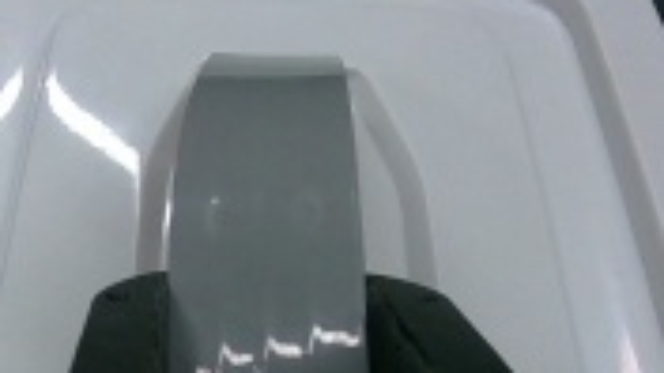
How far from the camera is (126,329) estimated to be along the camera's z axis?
8.6 cm

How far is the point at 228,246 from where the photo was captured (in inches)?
4.19

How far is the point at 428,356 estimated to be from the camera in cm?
8.6

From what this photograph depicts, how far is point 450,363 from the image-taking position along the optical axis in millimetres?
85

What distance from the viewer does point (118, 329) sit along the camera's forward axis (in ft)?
0.283

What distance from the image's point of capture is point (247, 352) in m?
0.096

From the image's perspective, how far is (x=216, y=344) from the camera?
0.096 metres

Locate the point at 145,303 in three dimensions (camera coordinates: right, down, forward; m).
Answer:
(-0.022, 0.014, 0.094)

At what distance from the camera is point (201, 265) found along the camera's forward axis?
10.4 centimetres

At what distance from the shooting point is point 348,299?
0.335 ft
